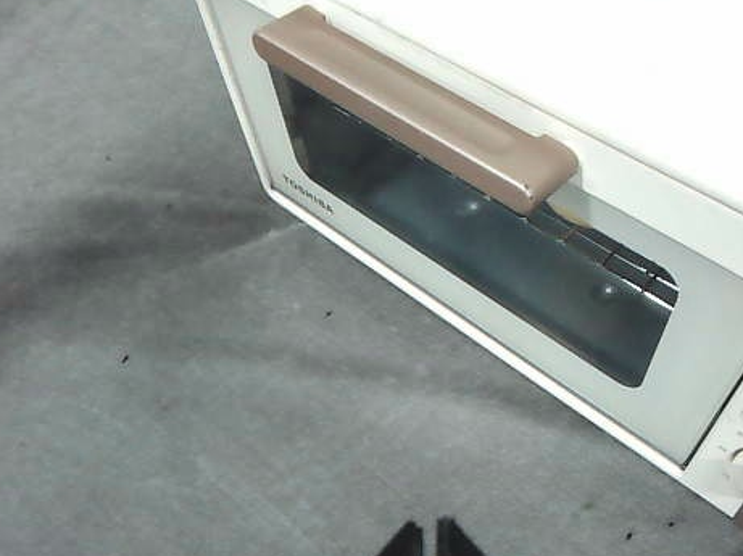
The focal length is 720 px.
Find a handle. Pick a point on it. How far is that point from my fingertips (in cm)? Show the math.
Where the fingertips would meet: at (431, 544), depth ≈ 12.3 cm
Handle: at (514, 166), depth ≈ 23.8 cm
Forward = object depth - fingertip depth = 23.8 - 12.3 = 11.5 cm
Right of the fingertips ≈ 2.8 cm
Down from the fingertips ≈ -9.6 cm
Distance = √(forward² + right² + down²) = √(11.5² + 2.8² + (-9.6)²) = 15.2 cm
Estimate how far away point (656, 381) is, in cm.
31.2
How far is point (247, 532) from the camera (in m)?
0.382
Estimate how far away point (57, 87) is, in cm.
57.1
